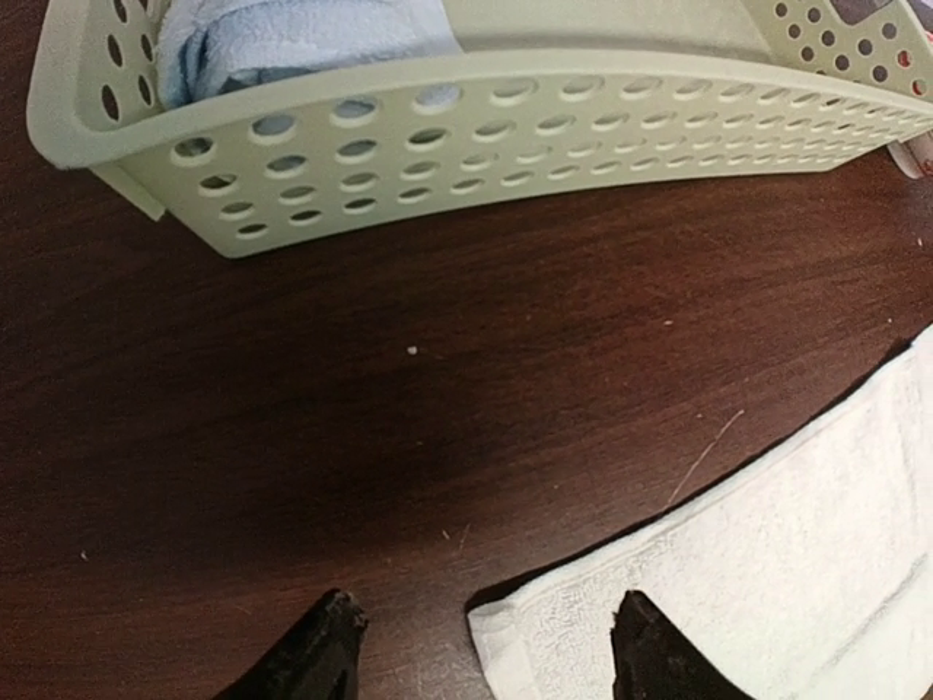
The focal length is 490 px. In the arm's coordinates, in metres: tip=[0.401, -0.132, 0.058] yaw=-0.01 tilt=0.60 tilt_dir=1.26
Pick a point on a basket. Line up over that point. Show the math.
Basket: at (564, 105)
Where the gripper would land: (451, 563)
Offset right in the image ~ 0.013 m
Offset up in the image ~ 0.106 m
Image right, in the arm's axes = (cos(yaw), sin(yaw)) = (cos(-0.01), sin(-0.01)) = (1.000, -0.010)
Image up, in the arm's axes = (-sin(yaw), cos(yaw)) = (0.010, 1.000)
Move = offset right * image right + offset up * image up = 0.013 * (1.000, -0.010) + 0.106 * (0.010, 1.000) = (0.014, 0.106) m
New position = tip + move = (0.401, -0.132) + (0.014, 0.106) = (0.415, -0.026) m
Length of the move = sqrt(0.014**2 + 0.106**2) = 0.107 m
Lined up before the move (within 0.02 m)? 0.107 >= 0.02, so no
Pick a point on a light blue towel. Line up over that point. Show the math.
Light blue towel: at (222, 47)
Where the gripper would land: (451, 563)
Offset right in the image ~ -0.060 m
Offset up in the image ~ 0.116 m
Image right, in the arm's axes = (cos(yaw), sin(yaw)) = (cos(-0.01), sin(-0.01)) = (1.000, -0.010)
Image up, in the arm's axes = (-sin(yaw), cos(yaw)) = (0.010, 1.000)
Move = offset right * image right + offset up * image up = -0.060 * (1.000, -0.010) + 0.116 * (0.010, 1.000) = (-0.059, 0.117) m
New position = tip + move = (0.401, -0.132) + (-0.059, 0.117) = (0.342, -0.015) m
Length of the move = sqrt((-0.059)**2 + 0.117**2) = 0.131 m
Lined up before the move (within 0.02 m)? 0.131 >= 0.02, so no
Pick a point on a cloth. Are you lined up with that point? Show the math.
Cloth: at (792, 572)
Where the gripper would land: (451, 563)
Offset right in the image ~ 0.144 m
Offset up in the image ~ -0.023 m
Image right, in the arm's axes = (cos(yaw), sin(yaw)) = (cos(-0.01), sin(-0.01)) = (1.000, -0.010)
Image up, in the arm's axes = (-sin(yaw), cos(yaw)) = (0.010, 1.000)
Move = offset right * image right + offset up * image up = 0.144 * (1.000, -0.010) + (-0.023) * (0.010, 1.000) = (0.144, -0.024) m
New position = tip + move = (0.401, -0.132) + (0.144, -0.024) = (0.545, -0.156) m
Length of the move = sqrt(0.144**2 + (-0.024)**2) = 0.146 m
Lined up (within 0.02 m)? 0.146 >= 0.02, so no
